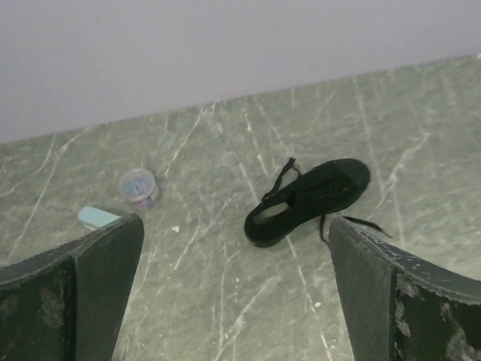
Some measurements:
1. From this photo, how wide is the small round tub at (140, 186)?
2.7 in
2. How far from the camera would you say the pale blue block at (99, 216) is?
20.4 in
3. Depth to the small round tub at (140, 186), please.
21.3 in
